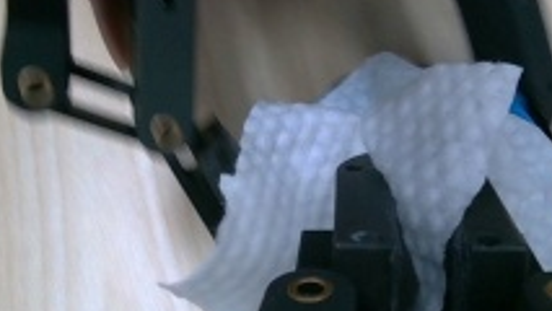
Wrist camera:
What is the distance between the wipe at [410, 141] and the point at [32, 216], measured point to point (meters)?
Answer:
approx 0.108 meters
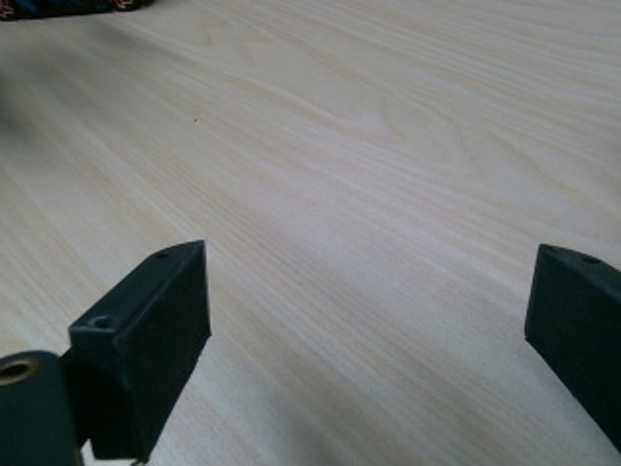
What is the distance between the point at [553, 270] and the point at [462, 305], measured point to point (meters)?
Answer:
approx 0.050 meters
